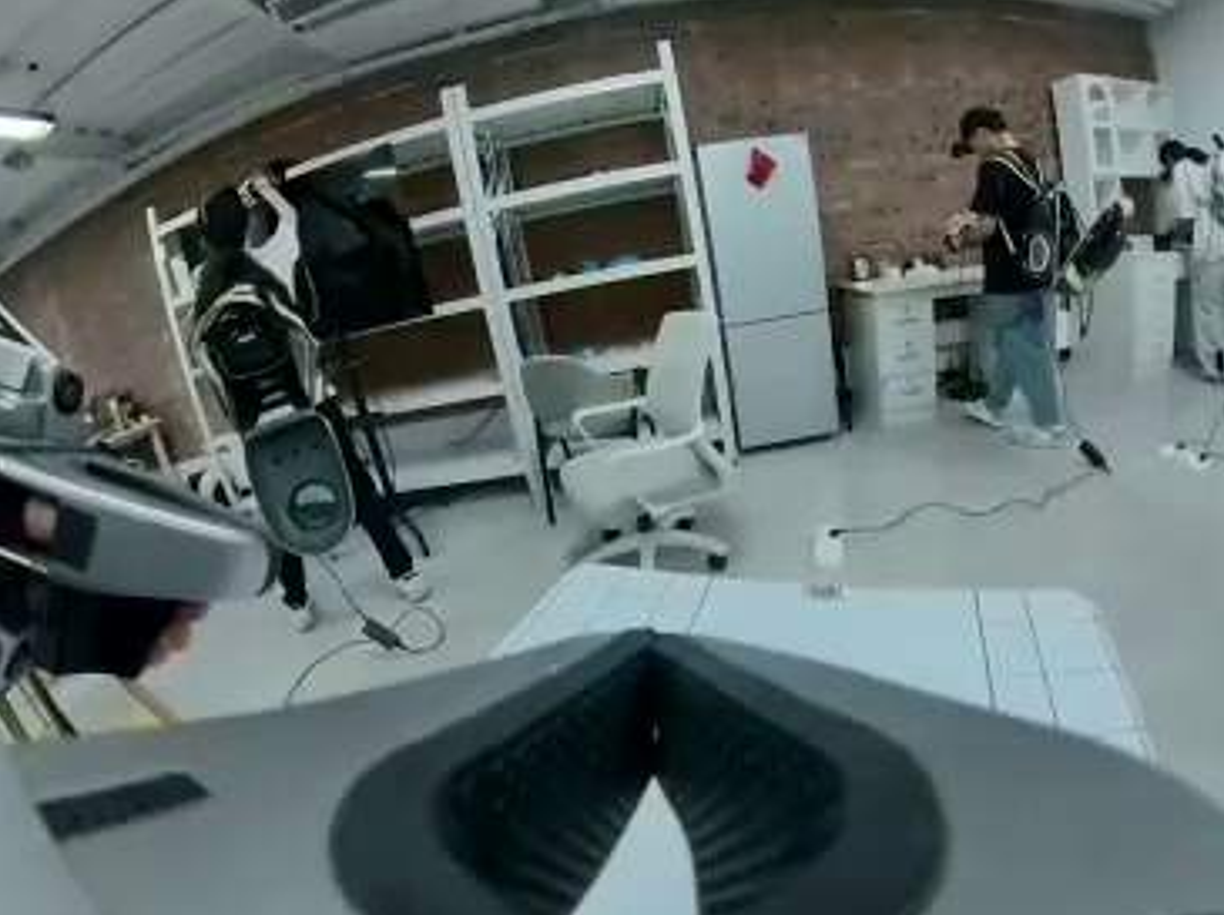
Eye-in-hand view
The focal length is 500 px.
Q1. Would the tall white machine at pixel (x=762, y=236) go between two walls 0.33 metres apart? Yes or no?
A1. No.

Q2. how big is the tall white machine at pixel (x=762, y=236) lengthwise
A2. Estimated 1.43 metres.

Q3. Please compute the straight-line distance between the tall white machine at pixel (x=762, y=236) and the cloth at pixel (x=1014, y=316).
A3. It's about 1.18 metres.

